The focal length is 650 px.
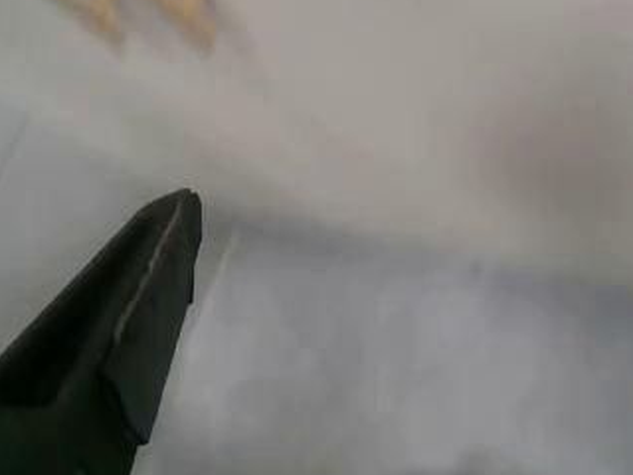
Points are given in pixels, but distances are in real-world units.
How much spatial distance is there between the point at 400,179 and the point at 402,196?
0.136 ft

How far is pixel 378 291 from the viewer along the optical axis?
0.92 meters

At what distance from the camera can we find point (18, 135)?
0.78 m

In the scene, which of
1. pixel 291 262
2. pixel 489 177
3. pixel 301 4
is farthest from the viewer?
pixel 291 262

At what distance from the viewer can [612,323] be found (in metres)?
0.72

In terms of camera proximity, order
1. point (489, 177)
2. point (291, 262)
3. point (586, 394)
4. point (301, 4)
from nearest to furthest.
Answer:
point (301, 4), point (489, 177), point (586, 394), point (291, 262)

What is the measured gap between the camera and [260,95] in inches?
19.55

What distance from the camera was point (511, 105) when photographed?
380mm

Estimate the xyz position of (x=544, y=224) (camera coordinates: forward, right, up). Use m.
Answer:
(0.547, 0.199, 0.011)

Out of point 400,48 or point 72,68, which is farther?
point 72,68

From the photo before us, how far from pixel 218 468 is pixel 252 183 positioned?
0.46 meters

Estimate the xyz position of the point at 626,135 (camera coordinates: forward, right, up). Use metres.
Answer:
(0.365, 0.183, 0.061)

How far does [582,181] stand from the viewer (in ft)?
1.45

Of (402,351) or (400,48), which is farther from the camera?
(402,351)

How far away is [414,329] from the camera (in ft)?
2.84

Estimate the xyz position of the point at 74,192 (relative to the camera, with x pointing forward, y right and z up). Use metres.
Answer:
(0.844, -0.292, 0.055)

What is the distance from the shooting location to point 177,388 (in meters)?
1.05

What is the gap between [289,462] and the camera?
90.2 centimetres

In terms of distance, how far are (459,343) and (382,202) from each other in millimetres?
270

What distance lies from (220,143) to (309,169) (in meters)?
0.09

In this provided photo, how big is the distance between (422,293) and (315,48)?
53.1cm

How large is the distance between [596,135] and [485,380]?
1.553 ft

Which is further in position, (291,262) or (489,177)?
(291,262)
